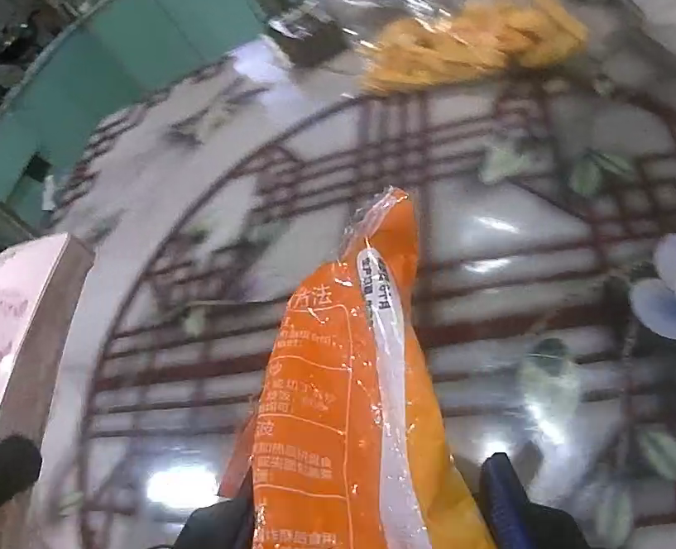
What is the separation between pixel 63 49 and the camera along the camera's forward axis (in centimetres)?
214.0

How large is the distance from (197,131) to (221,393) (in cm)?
30.0

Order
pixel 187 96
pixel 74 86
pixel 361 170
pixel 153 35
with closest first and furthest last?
pixel 361 170 → pixel 187 96 → pixel 74 86 → pixel 153 35

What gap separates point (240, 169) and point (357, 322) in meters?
0.309

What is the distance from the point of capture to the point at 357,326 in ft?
0.345

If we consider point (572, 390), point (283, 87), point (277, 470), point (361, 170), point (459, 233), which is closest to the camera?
point (277, 470)

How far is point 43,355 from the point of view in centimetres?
16.4

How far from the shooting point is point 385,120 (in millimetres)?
340

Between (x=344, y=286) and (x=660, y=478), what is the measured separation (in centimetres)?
13.8

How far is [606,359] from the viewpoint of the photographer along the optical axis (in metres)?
0.182

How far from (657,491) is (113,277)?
0.399 metres

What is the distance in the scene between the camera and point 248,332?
0.282 m

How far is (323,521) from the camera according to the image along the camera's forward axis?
7.8 cm

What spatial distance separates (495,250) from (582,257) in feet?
0.140

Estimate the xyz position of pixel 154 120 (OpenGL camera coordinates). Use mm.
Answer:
(-218, 187, -559)

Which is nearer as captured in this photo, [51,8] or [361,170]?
[361,170]

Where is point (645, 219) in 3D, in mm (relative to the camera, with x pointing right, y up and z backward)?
(144, 30, -209)

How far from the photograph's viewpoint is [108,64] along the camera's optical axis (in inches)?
96.34

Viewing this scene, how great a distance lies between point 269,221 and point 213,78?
30.3 centimetres

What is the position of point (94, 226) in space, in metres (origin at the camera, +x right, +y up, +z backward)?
(-0.245, 0.054, -0.472)

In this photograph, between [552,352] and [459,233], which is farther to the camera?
[459,233]

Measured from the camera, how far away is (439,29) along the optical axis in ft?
1.007

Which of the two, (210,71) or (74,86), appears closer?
(210,71)
